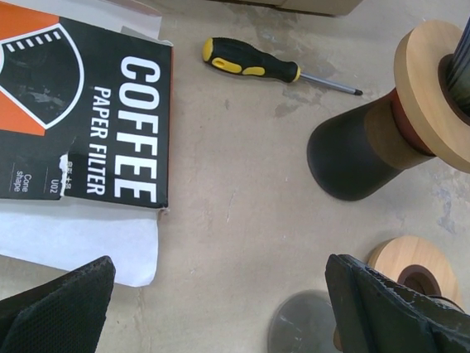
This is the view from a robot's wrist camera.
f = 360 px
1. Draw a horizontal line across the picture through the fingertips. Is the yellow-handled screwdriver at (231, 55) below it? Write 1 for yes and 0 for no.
0.
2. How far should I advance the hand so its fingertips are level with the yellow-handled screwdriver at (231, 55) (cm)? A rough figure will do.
About 24 cm.
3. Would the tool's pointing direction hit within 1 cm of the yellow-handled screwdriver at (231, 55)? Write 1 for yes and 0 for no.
0
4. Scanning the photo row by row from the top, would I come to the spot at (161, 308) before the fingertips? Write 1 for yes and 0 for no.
0.
